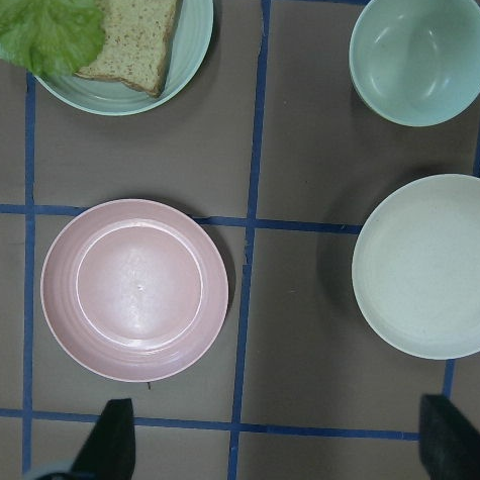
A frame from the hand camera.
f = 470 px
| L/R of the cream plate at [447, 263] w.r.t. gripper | right |
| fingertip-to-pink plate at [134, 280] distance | 38.8 cm |
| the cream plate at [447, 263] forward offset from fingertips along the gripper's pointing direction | 36.1 cm |
